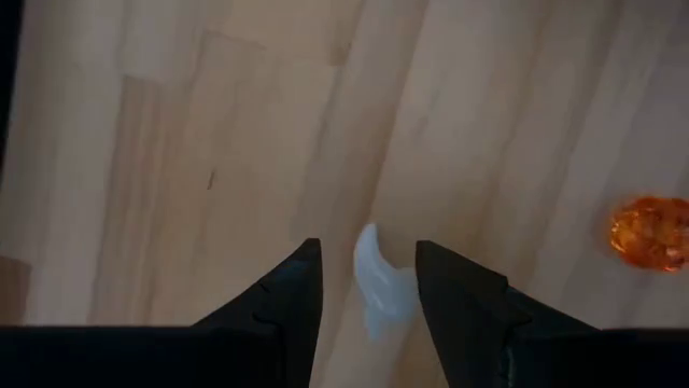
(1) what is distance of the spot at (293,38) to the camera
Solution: The spot at (293,38) sits about 4 in away.
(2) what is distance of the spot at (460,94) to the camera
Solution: The spot at (460,94) sits about 4 in away.
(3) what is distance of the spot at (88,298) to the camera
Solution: The spot at (88,298) sits about 5 in away.
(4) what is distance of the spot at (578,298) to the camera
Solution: The spot at (578,298) sits about 4 in away.
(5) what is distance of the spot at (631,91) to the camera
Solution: The spot at (631,91) sits about 4 in away.
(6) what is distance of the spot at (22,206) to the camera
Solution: The spot at (22,206) sits about 5 in away.
